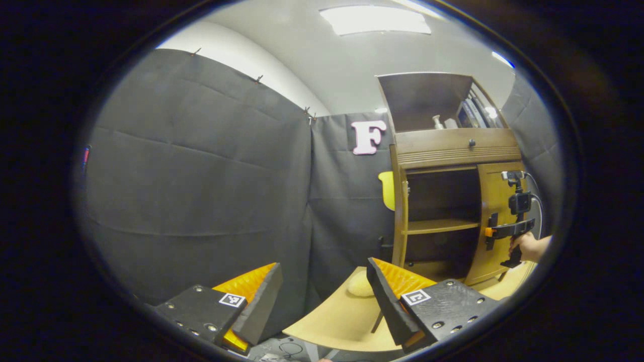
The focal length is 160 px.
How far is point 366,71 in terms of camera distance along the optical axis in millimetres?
1952

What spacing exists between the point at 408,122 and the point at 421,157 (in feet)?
1.742

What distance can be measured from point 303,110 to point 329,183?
87.3 centimetres

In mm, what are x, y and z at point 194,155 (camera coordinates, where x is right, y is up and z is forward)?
(-568, 150, 553)

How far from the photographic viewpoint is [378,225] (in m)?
1.096

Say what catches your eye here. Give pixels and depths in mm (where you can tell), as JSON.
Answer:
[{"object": "wooden shoe cabinet", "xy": [453, 150], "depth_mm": 431}, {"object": "drawer knob", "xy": [472, 143]}, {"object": "light wooden platform", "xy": [342, 316]}, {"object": "shelf", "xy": [439, 227], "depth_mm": 459}]

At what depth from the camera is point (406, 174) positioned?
527 mm

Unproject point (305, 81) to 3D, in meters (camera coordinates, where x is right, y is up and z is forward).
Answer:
(-0.282, 2.165, 2.399)

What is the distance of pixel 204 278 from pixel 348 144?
142.4 centimetres

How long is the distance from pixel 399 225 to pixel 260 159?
820 mm

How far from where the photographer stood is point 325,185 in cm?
126.5

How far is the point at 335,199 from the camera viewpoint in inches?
48.09

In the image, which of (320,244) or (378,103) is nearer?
(320,244)

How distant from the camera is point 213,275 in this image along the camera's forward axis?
1.684ft

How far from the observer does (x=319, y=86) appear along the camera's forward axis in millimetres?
2529

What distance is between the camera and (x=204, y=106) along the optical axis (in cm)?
57.3

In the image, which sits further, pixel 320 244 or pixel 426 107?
pixel 320 244

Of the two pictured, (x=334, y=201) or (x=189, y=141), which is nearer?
(x=189, y=141)
